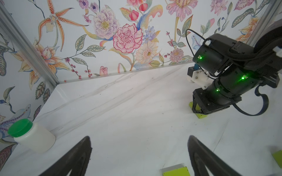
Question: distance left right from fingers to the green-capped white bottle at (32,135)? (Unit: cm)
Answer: left by 27.4

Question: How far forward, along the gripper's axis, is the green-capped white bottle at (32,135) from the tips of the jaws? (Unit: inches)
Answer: 4.5

